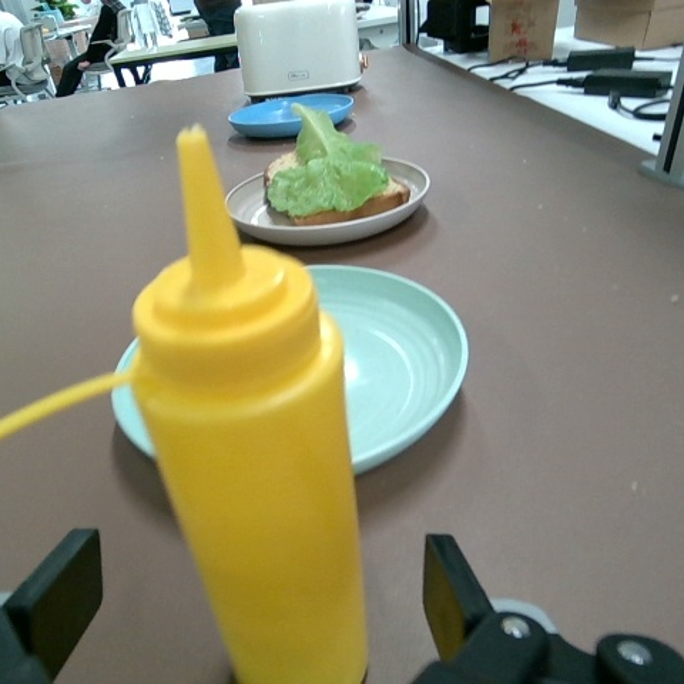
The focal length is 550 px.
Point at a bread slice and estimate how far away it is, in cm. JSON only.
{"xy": [396, 193], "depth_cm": 51.0}
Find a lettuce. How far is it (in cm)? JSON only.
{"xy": [339, 174], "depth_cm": 50.5}
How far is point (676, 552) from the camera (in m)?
0.212
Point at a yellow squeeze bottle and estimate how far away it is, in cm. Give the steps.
Pixel: (238, 385)
Endpoints: (144, 416), (344, 399)
Apparent size = √((344 − 144)² + (416 − 399)²) = 201 px
Real size ≈ 4.0 cm
Depth = focal length × real size / apparent size = 550 × 4.0 / 201 = 10.9 cm
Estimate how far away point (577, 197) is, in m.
0.507
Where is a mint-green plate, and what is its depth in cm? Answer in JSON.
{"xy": [406, 345], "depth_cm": 33.1}
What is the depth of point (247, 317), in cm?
10.1
